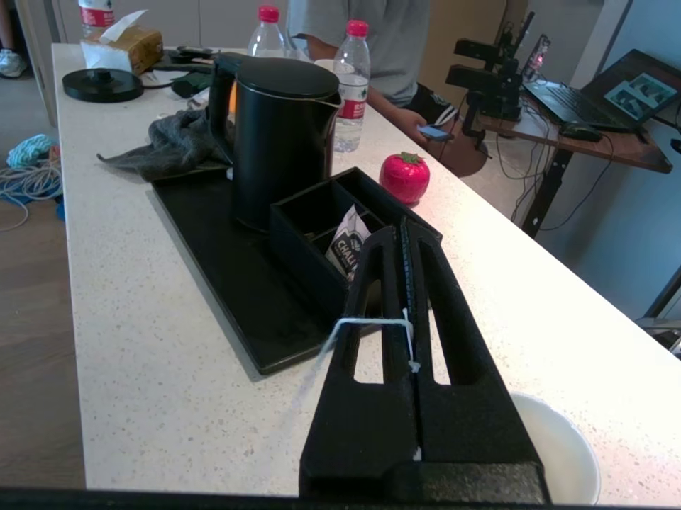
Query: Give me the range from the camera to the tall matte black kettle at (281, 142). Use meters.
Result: about 0.528 m
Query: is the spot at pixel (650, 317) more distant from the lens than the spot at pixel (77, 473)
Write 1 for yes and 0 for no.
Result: 1
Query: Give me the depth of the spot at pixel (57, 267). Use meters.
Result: about 1.704 m
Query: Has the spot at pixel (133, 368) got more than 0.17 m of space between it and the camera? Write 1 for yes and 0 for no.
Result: 1
